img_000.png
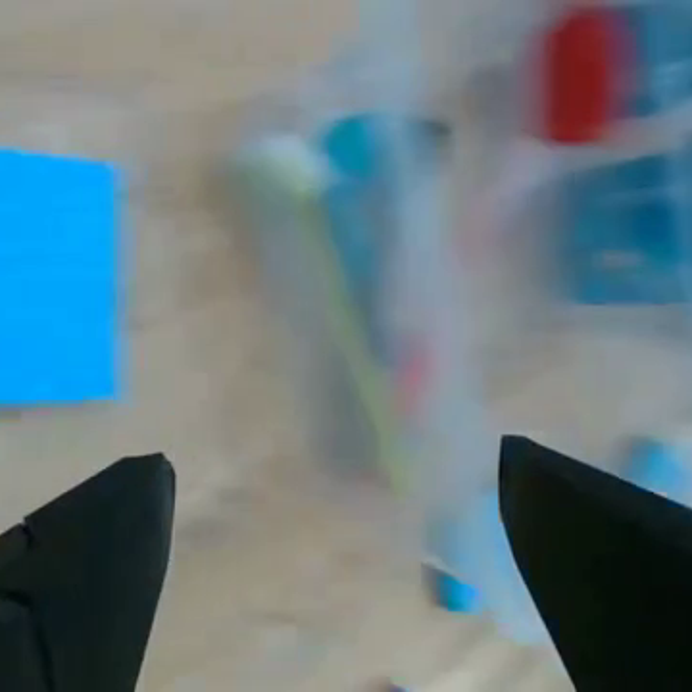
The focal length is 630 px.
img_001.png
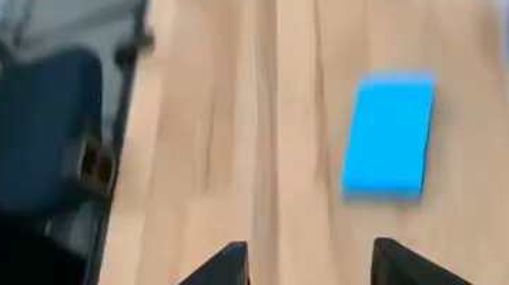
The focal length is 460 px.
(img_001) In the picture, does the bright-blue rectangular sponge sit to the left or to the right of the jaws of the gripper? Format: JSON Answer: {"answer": "right"}
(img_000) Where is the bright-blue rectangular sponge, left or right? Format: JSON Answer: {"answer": "left"}
